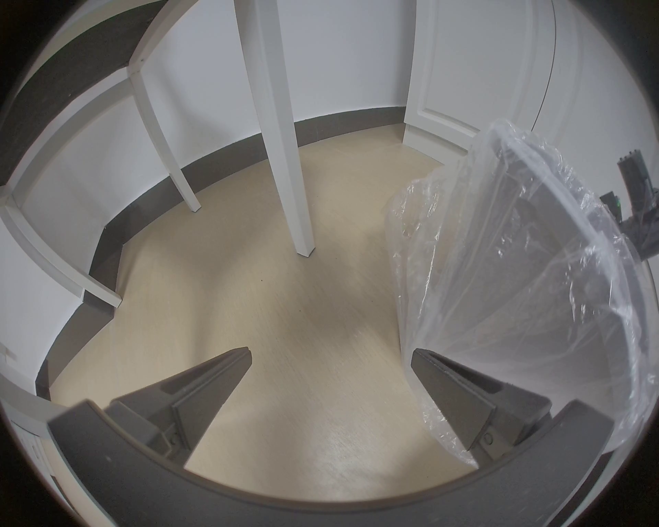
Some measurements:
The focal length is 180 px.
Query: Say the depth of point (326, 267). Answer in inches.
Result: 11.7 inches or so.
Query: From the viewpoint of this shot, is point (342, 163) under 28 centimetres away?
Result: no
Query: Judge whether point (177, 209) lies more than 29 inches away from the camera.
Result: no
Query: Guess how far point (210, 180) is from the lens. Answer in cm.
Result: It's 46.8 centimetres away.
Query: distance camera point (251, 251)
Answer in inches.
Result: 12.7 inches from the camera.
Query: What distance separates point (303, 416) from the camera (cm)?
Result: It's 18.0 centimetres away.
